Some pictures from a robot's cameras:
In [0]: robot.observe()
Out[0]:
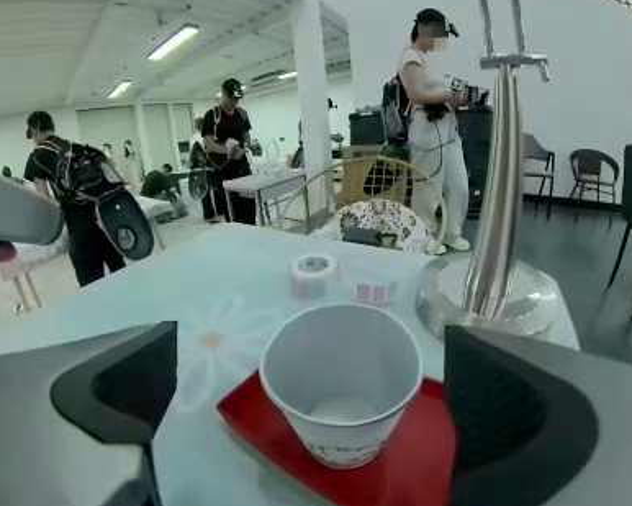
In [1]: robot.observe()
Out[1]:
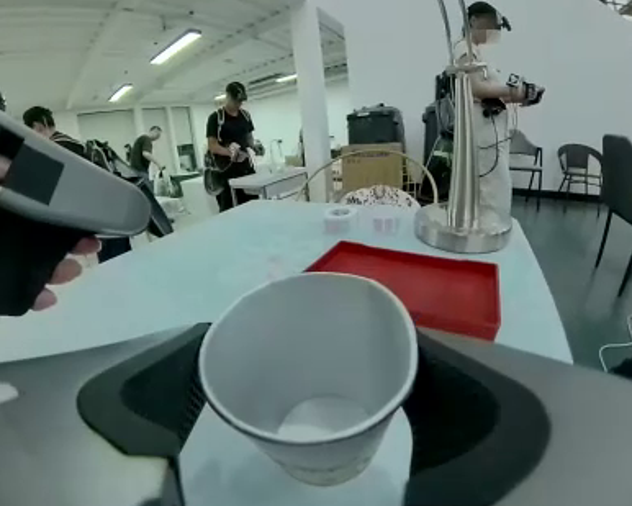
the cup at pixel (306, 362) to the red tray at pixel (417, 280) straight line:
19 cm
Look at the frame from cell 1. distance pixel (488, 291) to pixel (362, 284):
20 cm
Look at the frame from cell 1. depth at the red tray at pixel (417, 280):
26 cm
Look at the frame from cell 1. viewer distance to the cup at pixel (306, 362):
11 cm
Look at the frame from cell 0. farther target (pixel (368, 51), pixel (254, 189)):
pixel (368, 51)
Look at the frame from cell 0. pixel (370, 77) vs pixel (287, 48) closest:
pixel (370, 77)
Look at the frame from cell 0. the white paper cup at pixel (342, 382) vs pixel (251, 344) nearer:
the white paper cup at pixel (342, 382)
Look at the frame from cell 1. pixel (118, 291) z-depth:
30 cm
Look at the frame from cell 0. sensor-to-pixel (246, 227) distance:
53 cm
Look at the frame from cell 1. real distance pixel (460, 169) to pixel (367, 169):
212 cm
